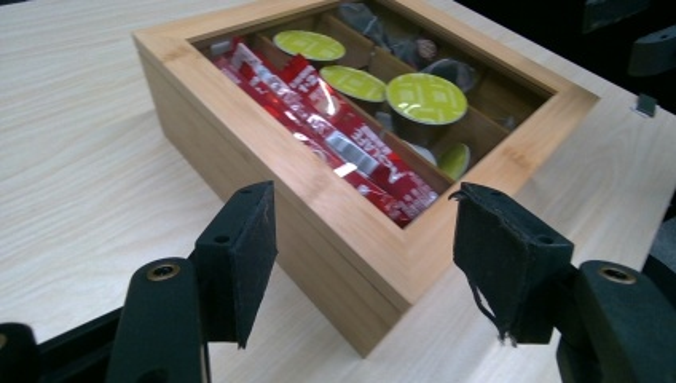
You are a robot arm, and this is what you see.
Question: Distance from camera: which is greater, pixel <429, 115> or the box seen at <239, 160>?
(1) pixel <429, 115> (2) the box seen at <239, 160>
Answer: 1

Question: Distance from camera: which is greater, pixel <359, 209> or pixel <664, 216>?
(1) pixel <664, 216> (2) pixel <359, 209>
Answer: 1

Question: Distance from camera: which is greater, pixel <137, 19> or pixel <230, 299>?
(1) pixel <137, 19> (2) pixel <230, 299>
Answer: 1

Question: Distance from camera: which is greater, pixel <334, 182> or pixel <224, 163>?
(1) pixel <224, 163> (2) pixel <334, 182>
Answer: 1

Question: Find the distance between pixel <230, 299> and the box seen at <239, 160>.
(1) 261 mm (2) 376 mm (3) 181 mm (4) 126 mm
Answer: 4

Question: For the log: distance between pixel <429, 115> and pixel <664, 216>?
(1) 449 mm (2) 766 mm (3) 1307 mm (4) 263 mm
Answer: 4

